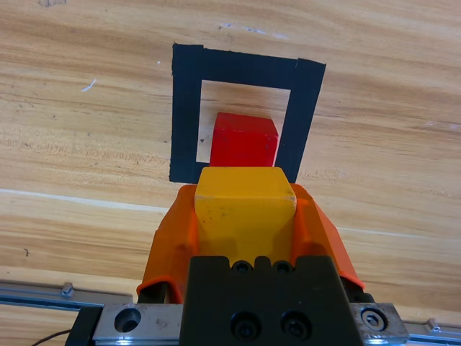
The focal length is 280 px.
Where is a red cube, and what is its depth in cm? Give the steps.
Pixel: (245, 140)
Endpoints: (213, 139), (276, 146)
Size in pixels = √((276 − 213)² + (146 − 139)²) = 63 px
Actual size ≈ 4.0 cm
Distance = focal length × actual size ÷ size in pixels = 280 × 4.0 ÷ 63 = 17.8 cm
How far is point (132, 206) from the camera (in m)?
0.24
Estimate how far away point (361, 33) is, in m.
0.18
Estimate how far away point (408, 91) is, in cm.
19.5
